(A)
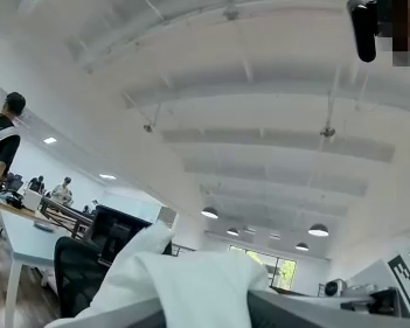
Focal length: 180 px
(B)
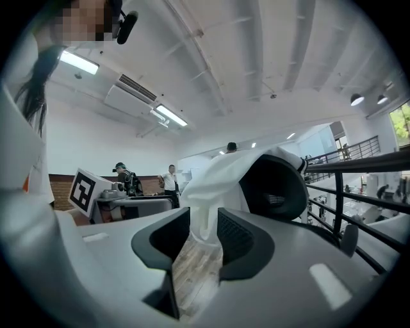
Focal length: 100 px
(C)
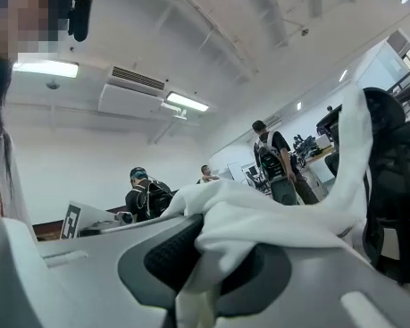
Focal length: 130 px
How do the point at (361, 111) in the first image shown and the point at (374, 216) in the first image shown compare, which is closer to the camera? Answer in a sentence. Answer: Between the point at (361, 111) in the first image shown and the point at (374, 216) in the first image shown, the one closer to the camera is the point at (361, 111) in the first image shown.
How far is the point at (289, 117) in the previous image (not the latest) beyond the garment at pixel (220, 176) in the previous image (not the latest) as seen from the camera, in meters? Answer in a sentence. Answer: The difference in camera distance, the point at (289, 117) in the previous image (not the latest) minus the garment at pixel (220, 176) in the previous image (not the latest), is 2.66 m.
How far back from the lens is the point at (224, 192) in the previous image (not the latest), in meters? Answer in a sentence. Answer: The point at (224, 192) in the previous image (not the latest) lies at roughly 0.20 m from the camera.
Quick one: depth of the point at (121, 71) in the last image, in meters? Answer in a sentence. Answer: The camera's distance to the point at (121, 71) in the last image comes out to 1.37 m.
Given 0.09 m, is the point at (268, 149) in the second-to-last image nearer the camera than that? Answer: no
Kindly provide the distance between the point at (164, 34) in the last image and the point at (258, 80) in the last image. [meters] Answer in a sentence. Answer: In the real scene, the point at (164, 34) in the last image and the point at (258, 80) in the last image are separated by 2.82 m, point to point.
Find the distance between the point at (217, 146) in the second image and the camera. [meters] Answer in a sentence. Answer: The point at (217, 146) in the second image is at a depth of 3.89 m.
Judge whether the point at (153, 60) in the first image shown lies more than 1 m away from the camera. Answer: yes
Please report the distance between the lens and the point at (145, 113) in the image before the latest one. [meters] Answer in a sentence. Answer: The point at (145, 113) in the image before the latest one is at a depth of 1.97 m.
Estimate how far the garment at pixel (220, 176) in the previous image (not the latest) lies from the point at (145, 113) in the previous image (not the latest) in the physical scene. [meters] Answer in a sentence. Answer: Measured point to point, the point at (145, 113) in the previous image (not the latest) and the garment at pixel (220, 176) in the previous image (not the latest) are 2.58 m apart.
